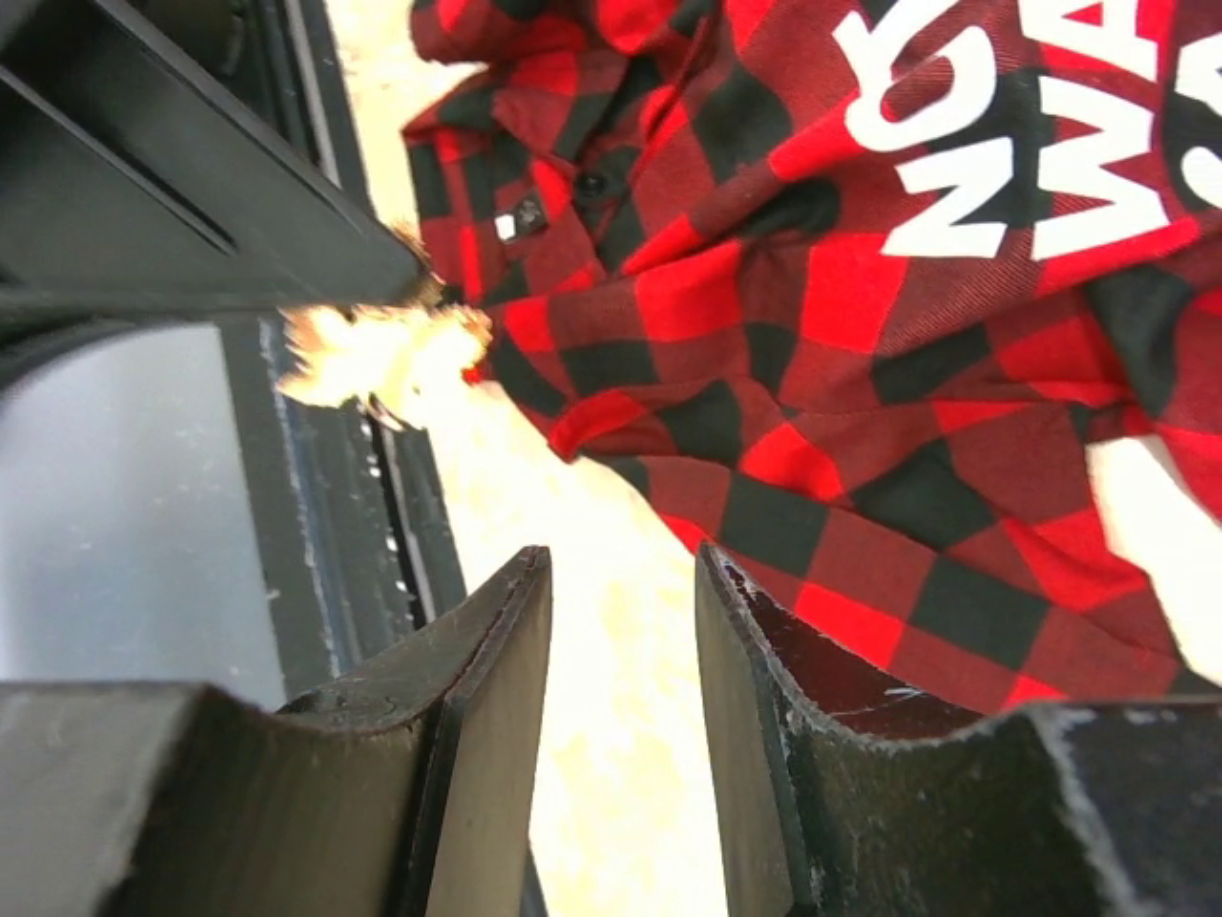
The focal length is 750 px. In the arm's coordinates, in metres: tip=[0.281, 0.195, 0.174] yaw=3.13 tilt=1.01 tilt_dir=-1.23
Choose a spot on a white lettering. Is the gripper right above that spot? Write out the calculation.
White lettering: at (978, 170)
Spot straight below the gripper: (815, 533)
Offset right in the picture ≈ 0.061 m
Offset up in the picture ≈ 0.100 m
Picture right, in the arm's axes = (cos(yaw), sin(yaw)) = (cos(3.13), sin(3.13)) = (-1.000, 0.012)
Picture up, in the arm's axes = (-sin(yaw), cos(yaw)) = (-0.012, -1.000)
Move = offset right × picture right + offset up × picture up = 0.061 × (-1.000, 0.012) + 0.100 × (-0.012, -1.000) = (-0.062, -0.099) m
Target = tip + move = (0.281, 0.195) + (-0.062, -0.099) = (0.219, 0.096) m
Length of the move = √((-0.062)² + (-0.099)²) = 0.117 m
Lined up (within 0.02 m)? 0.117 ≥ 0.02, so no
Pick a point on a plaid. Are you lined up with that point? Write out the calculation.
Plaid: at (854, 409)
Spot straight below the gripper: (815, 533)
Offset right in the picture ≈ 0.020 m
Offset up in the picture ≈ 0.041 m
Picture right, in the arm's axes = (cos(yaw), sin(yaw)) = (cos(3.13), sin(3.13)) = (-1.000, 0.012)
Picture up, in the arm's axes = (-sin(yaw), cos(yaw)) = (-0.012, -1.000)
Move = offset right × picture right + offset up × picture up = 0.020 × (-1.000, 0.012) + 0.041 × (-0.012, -1.000) = (-0.020, -0.041) m
Target = tip + move = (0.281, 0.195) + (-0.020, -0.041) = (0.261, 0.154) m
Length of the move = √((-0.020)² + (-0.041)²) = 0.046 m
Lined up (within 0.02 m)? 0.046 ≥ 0.02, so no
